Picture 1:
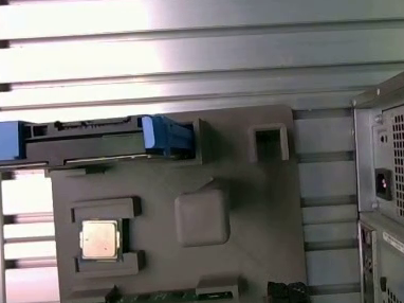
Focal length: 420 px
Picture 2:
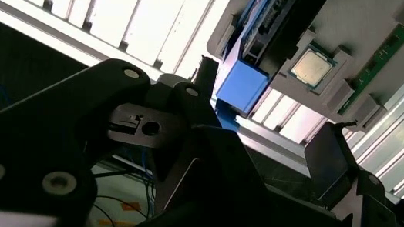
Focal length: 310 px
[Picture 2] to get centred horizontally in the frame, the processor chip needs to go left.
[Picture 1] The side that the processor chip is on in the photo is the left.
